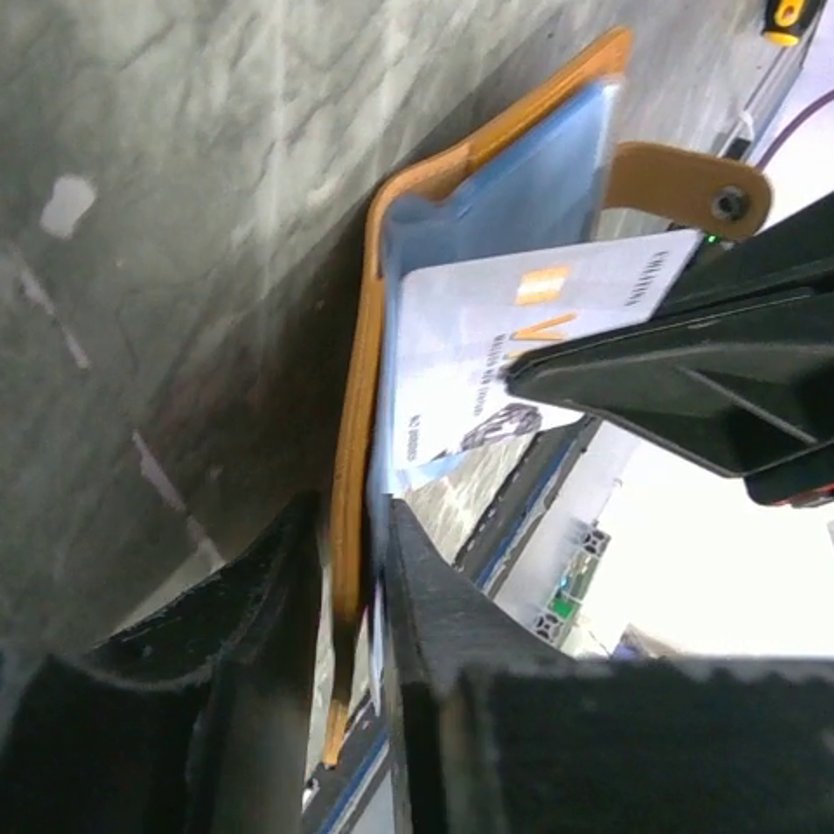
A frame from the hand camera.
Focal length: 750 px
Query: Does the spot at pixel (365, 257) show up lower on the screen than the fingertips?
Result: No
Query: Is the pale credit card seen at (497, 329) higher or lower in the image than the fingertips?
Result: Higher
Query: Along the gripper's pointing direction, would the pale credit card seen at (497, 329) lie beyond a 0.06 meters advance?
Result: No
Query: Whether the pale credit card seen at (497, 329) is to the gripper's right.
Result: Yes
